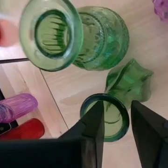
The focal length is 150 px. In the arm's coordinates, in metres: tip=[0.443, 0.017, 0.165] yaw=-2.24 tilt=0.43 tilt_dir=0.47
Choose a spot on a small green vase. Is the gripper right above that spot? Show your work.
Small green vase: pixel (112, 125)
Where the gripper would land: (114, 109)
Error right in the picture ≈ -0.001 m
Error up in the picture ≈ -0.013 m
Picture right, in the arm's axes = (cos(yaw), sin(yaw)) = (cos(-2.24), sin(-2.24)) = (-0.620, -0.784)
Picture up, in the arm's axes = (-sin(yaw), cos(yaw)) = (0.784, -0.620)
Move = error right × picture right + error up × picture up = -0.001 × (-0.620, -0.784) + (-0.013) × (0.784, -0.620) = (-0.010, 0.009) m
Target = tip + move = (0.443, 0.017) + (-0.010, 0.009) = (0.433, 0.026) m
Distance to move = √((-0.010)² + 0.009²) = 0.013 m
Lined up (within 0.02 m)? 0.013 < 0.02, so yes
